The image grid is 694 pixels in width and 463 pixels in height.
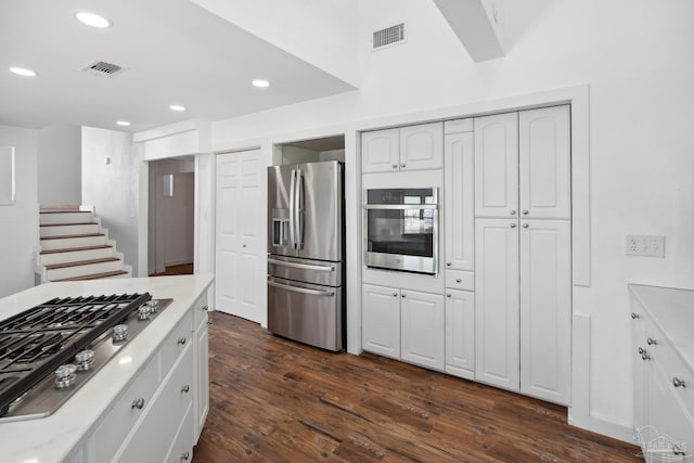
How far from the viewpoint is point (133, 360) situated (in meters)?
1.13

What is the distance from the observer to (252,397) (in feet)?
8.46

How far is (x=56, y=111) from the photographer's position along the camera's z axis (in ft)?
12.8

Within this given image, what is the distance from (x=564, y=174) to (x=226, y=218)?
3.60 m

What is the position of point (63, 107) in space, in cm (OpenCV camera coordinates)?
(-292, -127, 378)

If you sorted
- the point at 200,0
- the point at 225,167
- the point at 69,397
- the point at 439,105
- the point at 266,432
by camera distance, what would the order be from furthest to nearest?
the point at 225,167, the point at 439,105, the point at 266,432, the point at 200,0, the point at 69,397

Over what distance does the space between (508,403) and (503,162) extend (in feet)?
5.44

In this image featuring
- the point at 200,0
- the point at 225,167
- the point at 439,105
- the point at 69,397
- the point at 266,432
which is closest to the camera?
the point at 69,397

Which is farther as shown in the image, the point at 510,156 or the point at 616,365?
the point at 510,156

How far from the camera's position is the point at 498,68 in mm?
2535

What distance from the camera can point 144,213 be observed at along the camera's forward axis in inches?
217

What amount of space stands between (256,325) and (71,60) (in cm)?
290

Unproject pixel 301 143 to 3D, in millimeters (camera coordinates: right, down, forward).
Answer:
(-494, -965, 4023)

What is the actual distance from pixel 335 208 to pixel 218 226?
78.1 inches

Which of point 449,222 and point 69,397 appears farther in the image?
point 449,222

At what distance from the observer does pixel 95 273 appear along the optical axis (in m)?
5.12

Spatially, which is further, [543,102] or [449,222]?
[449,222]

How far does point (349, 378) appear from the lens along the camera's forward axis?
2844 mm

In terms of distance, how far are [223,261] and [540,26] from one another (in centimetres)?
391

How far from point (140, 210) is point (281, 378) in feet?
12.9

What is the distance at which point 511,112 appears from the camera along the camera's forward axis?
8.31 ft

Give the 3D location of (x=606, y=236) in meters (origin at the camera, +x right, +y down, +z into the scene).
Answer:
(1.53, 0.03, 2.16)

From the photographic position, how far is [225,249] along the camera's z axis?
4.52m
